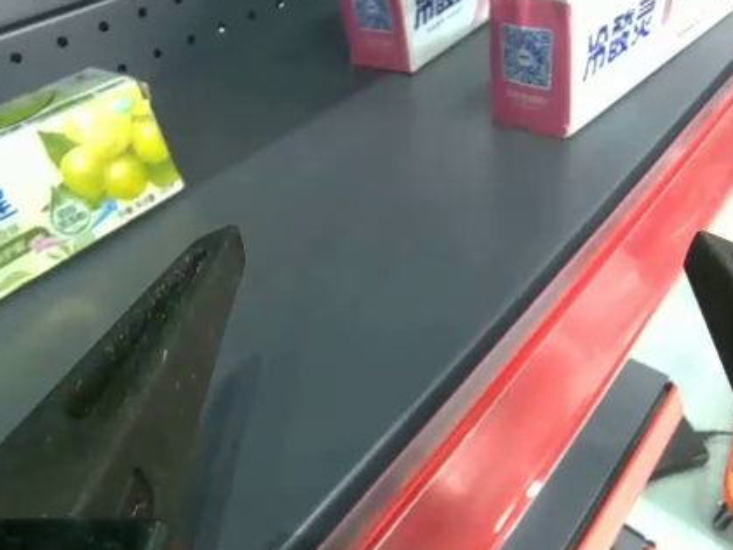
* **closer to viewer the shelf @ [383, 187] vs the spot at pixel [491, 437]:** The spot at pixel [491, 437].
* **closer to viewer the spot at pixel [335, 98] vs the spot at pixel [577, 282]:** The spot at pixel [577, 282].
* **closer to viewer the spot at pixel [108, 249] vs the spot at pixel [512, 315]:** The spot at pixel [512, 315].
* **closer to viewer the spot at pixel [155, 225] vs the spot at pixel [591, 375]:** The spot at pixel [591, 375].
* **est. distance the shelf @ [383, 187] to the spot at pixel [577, 282]:** 8.7 cm.
